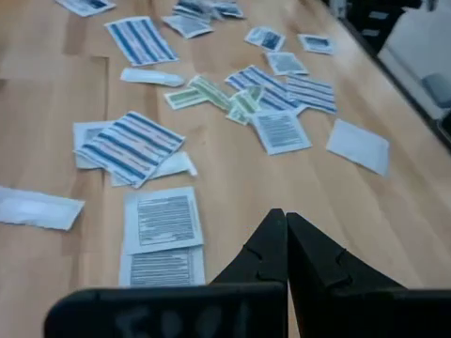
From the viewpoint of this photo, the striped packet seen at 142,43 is 0.340 metres away.
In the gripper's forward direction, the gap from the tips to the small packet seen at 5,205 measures 0.075 metres.
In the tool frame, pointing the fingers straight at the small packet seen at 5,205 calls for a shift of 0.173 metres to the left and 0.030 metres down.
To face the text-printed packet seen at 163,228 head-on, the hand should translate 0.077 metres to the left and 0.052 metres down.
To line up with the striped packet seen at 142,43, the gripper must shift left.
